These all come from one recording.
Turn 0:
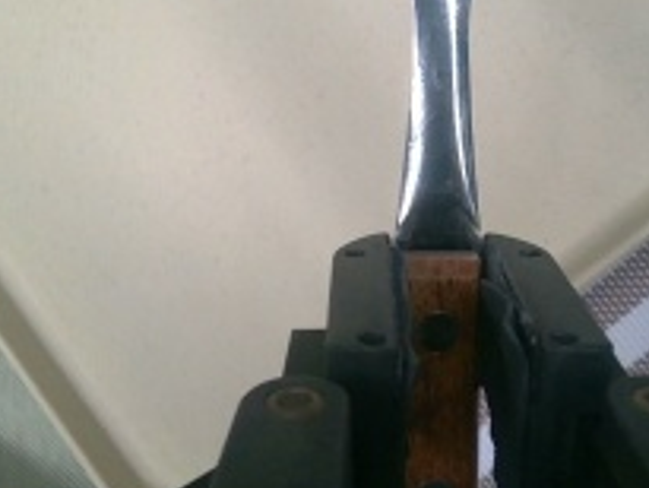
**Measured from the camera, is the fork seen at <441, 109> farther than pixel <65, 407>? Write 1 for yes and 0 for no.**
0

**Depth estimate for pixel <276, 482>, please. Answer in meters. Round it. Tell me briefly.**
Looks like 0.06 m.

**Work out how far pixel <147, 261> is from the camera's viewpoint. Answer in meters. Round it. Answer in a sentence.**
That's 0.21 m.

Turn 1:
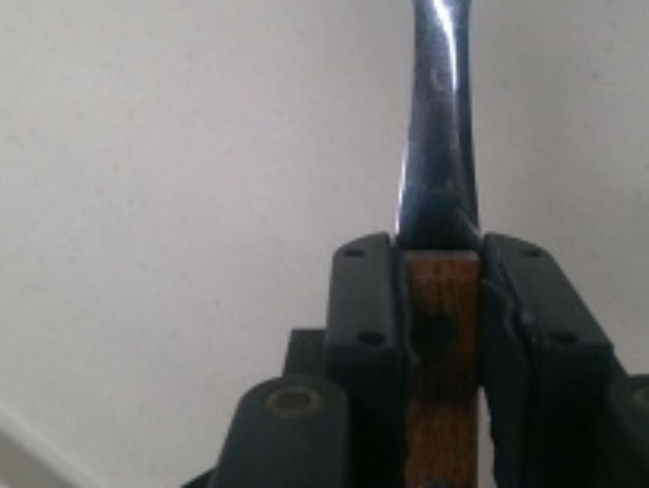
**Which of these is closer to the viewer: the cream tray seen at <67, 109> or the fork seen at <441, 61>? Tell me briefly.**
The fork, it seems.

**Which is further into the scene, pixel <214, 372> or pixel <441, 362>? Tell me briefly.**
Looks like pixel <214, 372>.

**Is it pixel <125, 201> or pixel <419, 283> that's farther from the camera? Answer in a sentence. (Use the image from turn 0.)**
It would be pixel <125, 201>.

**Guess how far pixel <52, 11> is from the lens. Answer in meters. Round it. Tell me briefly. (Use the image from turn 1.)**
0.17 m from the camera.

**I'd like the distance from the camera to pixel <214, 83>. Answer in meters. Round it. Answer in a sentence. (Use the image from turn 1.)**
The depth is 0.16 m.

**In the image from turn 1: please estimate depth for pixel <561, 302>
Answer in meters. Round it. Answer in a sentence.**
It's about 0.08 m away.

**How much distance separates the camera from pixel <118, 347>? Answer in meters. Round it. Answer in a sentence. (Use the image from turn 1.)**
That's 0.18 m.

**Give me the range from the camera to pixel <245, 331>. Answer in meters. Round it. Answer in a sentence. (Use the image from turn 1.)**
It's roughly 0.17 m from the lens.

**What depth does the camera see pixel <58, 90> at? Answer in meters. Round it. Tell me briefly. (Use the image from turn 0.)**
About 0.22 m.

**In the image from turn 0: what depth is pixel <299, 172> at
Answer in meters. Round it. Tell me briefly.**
Looks like 0.20 m.

